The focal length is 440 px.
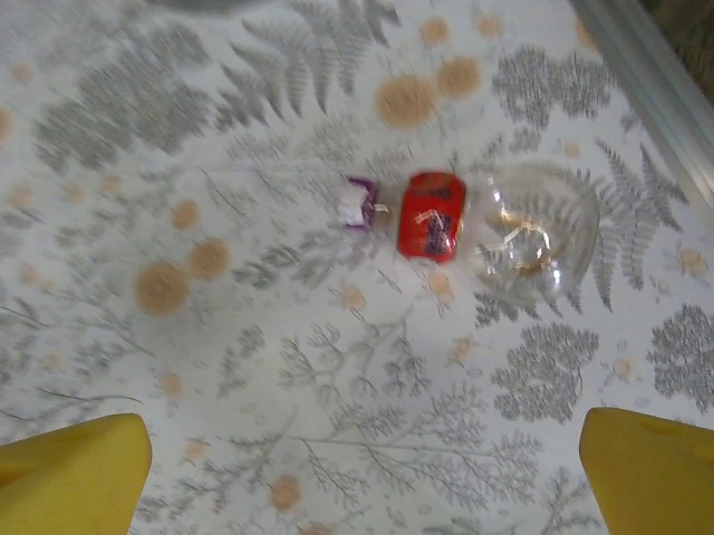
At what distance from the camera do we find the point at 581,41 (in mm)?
296

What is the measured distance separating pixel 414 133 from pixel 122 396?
0.274m

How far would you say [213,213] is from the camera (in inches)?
12.27

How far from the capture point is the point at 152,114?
329 mm

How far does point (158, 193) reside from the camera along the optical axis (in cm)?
31.9

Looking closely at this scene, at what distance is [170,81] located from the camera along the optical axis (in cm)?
33.1

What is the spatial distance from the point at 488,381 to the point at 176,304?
21.7 cm

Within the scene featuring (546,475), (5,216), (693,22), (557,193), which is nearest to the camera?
(546,475)

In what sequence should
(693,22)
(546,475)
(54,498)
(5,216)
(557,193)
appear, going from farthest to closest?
(5,216)
(693,22)
(557,193)
(546,475)
(54,498)

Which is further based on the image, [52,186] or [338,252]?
[52,186]

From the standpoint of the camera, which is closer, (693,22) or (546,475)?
(546,475)

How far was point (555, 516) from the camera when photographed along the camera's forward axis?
25.9 cm

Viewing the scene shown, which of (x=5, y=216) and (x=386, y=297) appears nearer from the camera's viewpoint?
(x=386, y=297)

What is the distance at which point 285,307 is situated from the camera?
0.971ft

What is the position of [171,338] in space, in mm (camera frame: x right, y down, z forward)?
(-132, 50, 303)

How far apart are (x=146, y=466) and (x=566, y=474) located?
0.830 ft

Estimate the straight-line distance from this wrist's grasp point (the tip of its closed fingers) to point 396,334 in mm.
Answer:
193

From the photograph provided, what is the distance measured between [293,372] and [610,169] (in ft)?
0.811

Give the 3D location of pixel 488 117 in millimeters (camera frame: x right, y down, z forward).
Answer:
(88, -102, 297)

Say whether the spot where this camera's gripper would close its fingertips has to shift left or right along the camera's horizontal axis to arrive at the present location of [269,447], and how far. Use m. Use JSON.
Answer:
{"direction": "left", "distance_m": 0.061}

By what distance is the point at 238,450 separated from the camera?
28.7 cm

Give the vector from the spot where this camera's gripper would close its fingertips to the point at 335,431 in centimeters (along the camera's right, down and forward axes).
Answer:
(-1.7, 7.1, 18.8)

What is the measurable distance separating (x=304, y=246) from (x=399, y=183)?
0.079 metres

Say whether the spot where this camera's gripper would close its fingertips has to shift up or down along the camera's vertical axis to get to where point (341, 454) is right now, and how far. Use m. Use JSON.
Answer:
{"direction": "down", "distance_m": 0.084}

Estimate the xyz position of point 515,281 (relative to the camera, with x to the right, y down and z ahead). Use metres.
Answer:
(0.100, 0.009, 0.280)

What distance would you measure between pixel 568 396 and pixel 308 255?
0.618ft

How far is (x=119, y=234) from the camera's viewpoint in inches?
12.53
